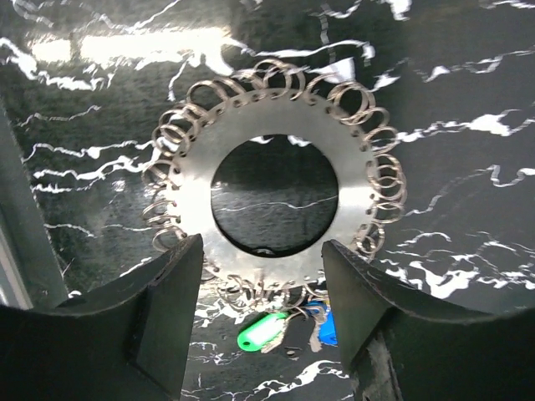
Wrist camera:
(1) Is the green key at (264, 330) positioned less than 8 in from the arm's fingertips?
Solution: yes
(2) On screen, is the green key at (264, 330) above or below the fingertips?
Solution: below
